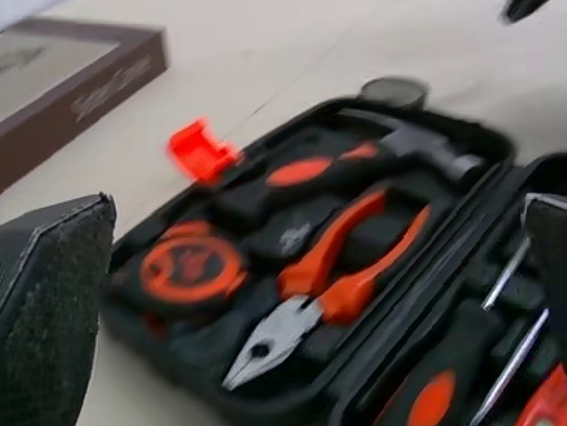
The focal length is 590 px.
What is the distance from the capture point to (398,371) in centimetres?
22.6

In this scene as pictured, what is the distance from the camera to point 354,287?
25.5 centimetres

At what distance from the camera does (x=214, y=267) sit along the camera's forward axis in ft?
0.917

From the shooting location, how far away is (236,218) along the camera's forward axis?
310mm

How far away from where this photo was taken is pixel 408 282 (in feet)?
0.854

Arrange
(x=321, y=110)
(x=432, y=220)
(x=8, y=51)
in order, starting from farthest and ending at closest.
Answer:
(x=8, y=51), (x=321, y=110), (x=432, y=220)

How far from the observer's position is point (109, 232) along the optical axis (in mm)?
98

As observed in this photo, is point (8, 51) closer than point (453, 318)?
No

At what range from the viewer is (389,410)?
0.212 m

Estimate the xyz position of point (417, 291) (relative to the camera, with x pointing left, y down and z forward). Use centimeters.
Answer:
(-5.9, 3.5, 25.3)

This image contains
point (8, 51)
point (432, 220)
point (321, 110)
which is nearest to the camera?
point (432, 220)

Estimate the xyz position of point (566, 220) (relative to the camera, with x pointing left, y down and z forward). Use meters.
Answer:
(-0.042, 0.001, 0.086)

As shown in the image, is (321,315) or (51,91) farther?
(51,91)

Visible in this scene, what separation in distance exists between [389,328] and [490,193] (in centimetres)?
11.1

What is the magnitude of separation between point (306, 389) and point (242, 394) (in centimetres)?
2.6

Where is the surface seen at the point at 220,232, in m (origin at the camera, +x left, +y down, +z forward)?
(0.033, 0.011, 0.308)

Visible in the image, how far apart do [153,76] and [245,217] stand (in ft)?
0.978

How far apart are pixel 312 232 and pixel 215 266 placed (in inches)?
2.02

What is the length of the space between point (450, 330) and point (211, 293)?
106mm

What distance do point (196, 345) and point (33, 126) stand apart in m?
0.259

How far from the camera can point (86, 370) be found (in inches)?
3.30

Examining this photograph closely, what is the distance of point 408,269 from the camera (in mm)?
264

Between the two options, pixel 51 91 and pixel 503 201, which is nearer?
pixel 503 201
